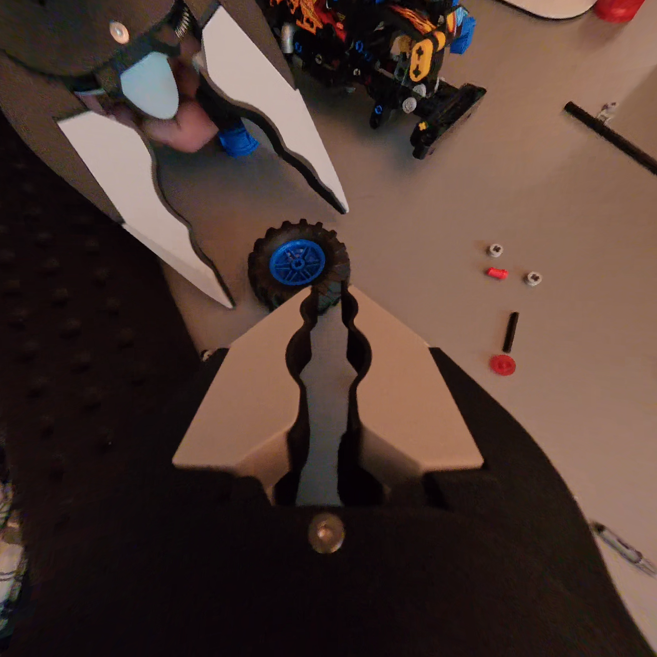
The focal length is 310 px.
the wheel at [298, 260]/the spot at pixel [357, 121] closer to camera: the wheel at [298, 260]
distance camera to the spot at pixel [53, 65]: 11.0 cm
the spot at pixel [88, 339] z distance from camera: 16.3 cm
